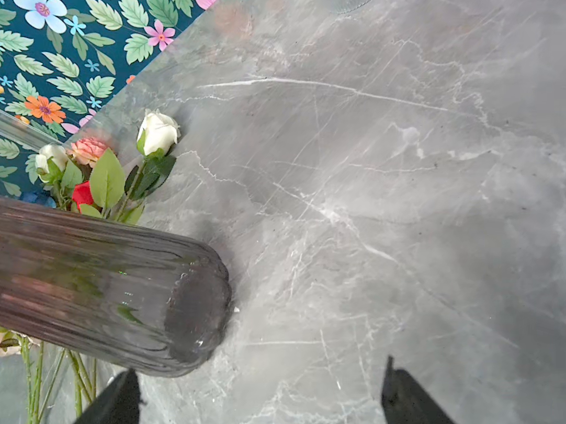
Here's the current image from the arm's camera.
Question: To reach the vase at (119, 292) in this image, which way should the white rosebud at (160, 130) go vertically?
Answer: down

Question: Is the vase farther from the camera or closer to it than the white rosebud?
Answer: closer

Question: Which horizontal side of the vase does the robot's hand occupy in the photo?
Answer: right

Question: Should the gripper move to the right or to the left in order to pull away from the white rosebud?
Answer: right

